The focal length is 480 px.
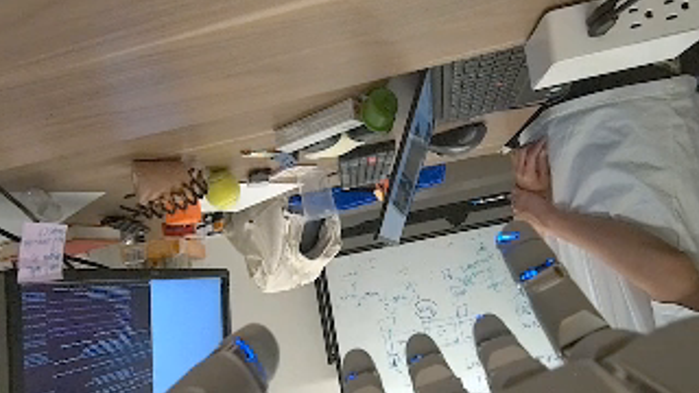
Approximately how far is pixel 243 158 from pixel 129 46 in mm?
497

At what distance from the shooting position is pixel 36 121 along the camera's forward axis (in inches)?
18.35

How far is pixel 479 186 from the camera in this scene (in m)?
1.971

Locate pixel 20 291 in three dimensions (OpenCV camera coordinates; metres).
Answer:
(-0.440, 0.119, 0.639)

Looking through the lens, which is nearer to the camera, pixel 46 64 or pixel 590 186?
pixel 46 64

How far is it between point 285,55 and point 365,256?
5.230 feet

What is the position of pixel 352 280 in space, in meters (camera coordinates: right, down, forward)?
(0.015, 0.330, 1.989)

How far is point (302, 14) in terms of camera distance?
385mm

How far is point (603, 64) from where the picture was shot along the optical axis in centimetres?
47.5

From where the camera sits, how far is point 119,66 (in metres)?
0.402

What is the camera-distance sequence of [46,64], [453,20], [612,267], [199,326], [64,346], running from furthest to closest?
[199,326] > [612,267] > [64,346] > [453,20] > [46,64]

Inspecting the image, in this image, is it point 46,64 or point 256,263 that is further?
point 256,263

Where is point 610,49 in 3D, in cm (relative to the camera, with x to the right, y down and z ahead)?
(22.9, -11.5, 44.6)

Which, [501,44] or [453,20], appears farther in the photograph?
[501,44]

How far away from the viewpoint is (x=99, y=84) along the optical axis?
0.422 meters

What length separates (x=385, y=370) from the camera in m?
1.934

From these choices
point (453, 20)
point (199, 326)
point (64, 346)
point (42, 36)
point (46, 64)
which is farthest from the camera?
point (199, 326)

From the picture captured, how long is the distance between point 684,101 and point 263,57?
3.197 feet

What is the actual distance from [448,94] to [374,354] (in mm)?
1430

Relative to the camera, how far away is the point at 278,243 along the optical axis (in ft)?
4.802

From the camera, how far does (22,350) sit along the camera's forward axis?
0.629m

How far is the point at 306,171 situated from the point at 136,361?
480mm

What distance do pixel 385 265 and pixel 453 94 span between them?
1318mm
